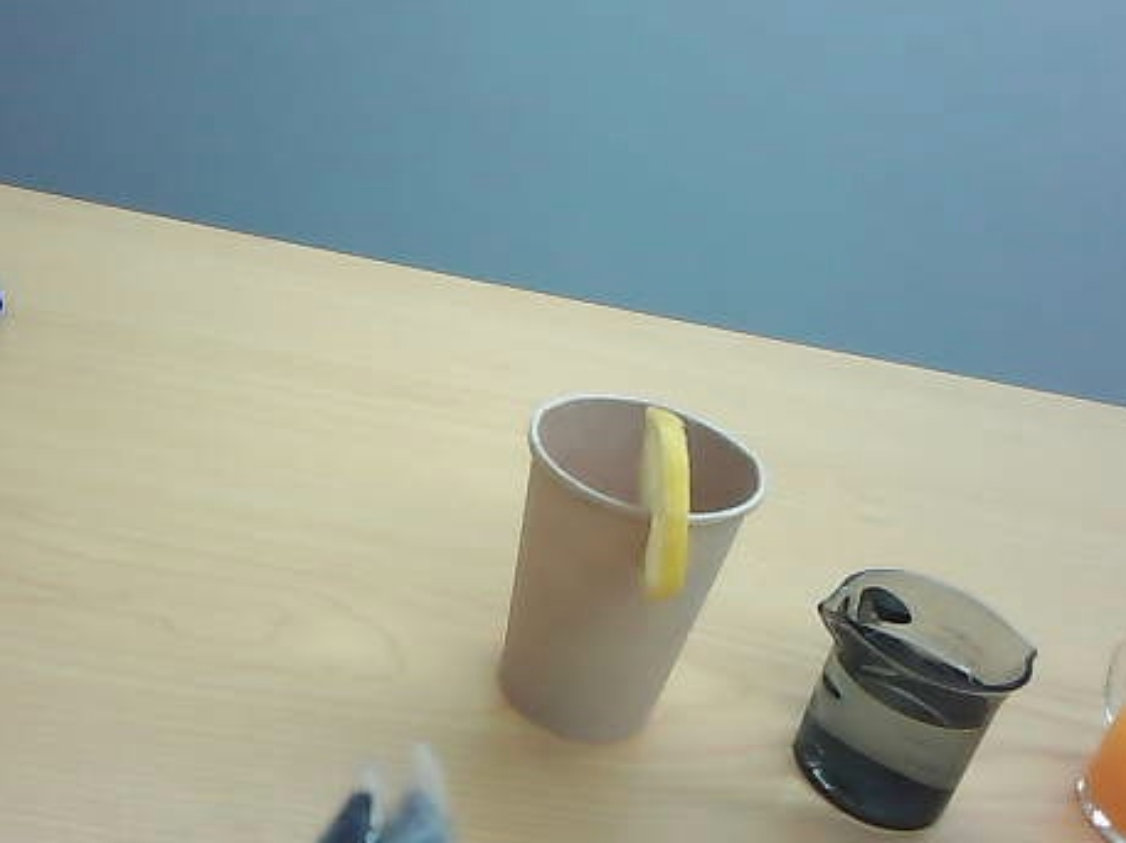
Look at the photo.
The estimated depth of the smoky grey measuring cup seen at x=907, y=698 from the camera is 333 mm.
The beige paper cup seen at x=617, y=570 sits 318 mm from the camera.
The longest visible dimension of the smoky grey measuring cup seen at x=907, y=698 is 80 mm.
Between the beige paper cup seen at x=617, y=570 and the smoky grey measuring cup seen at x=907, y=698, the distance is 97 mm.
